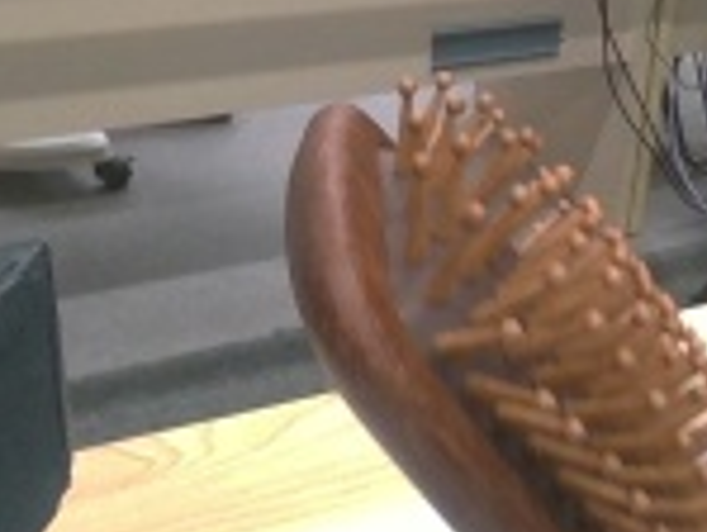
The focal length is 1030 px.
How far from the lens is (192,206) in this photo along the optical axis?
184.2cm

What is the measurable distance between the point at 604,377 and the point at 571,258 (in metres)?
0.017

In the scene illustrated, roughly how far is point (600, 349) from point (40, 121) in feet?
4.245

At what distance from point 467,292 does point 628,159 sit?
160.0cm

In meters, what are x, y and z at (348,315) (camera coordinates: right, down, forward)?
(0.000, 0.006, 0.124)

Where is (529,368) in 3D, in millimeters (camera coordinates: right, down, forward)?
(23, 13, 130)

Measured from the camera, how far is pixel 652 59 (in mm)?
1566

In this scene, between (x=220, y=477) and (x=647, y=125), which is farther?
(x=647, y=125)

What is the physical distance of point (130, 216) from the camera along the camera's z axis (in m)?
1.820

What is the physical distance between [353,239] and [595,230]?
0.037m

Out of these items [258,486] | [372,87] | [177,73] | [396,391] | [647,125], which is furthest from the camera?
[647,125]

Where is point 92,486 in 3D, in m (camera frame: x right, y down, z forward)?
(-0.099, 0.085, 0.408)

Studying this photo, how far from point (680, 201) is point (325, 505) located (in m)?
1.587

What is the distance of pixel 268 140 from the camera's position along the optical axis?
2080mm

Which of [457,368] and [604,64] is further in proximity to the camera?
[604,64]

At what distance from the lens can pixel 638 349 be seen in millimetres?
140

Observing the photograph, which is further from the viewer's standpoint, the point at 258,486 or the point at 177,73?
the point at 177,73

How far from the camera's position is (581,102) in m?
1.591

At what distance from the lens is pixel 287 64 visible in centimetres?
140.8

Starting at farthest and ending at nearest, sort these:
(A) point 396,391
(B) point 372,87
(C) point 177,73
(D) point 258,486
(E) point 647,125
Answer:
(E) point 647,125 → (B) point 372,87 → (C) point 177,73 → (D) point 258,486 → (A) point 396,391

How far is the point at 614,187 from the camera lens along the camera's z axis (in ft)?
5.579

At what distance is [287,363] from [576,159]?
0.608 m

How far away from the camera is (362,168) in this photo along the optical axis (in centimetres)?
14.5
